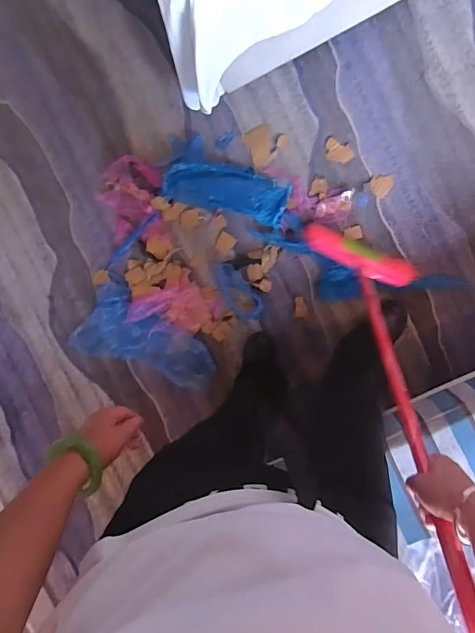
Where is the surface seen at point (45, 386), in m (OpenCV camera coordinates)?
(-0.599, 0.216, 1.390)

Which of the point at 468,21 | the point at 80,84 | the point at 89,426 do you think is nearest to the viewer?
the point at 89,426

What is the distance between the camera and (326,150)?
3.716 ft

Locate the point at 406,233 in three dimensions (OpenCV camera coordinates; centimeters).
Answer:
(48.6, -24.1, 114.0)

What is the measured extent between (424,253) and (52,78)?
119.9 centimetres

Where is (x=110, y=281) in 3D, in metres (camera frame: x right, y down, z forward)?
(-0.373, -0.110, 1.275)

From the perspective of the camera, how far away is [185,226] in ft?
4.073

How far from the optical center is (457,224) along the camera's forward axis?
1.098 m

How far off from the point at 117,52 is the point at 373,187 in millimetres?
826

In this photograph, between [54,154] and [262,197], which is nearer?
[262,197]

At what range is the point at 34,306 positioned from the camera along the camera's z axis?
1.349 meters

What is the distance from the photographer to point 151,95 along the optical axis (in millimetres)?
1185

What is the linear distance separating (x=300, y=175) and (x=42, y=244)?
815 mm

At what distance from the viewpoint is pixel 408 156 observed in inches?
43.10

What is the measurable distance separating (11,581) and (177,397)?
1.016 m

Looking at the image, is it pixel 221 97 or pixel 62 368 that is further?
pixel 62 368

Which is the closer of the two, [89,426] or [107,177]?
[89,426]

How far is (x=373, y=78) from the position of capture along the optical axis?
42.49 inches

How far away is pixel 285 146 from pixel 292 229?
233 millimetres

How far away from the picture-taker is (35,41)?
3.993ft

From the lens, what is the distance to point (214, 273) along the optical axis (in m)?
1.217

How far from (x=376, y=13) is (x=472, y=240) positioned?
0.657 m

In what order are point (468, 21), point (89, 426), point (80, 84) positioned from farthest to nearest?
point (80, 84), point (468, 21), point (89, 426)
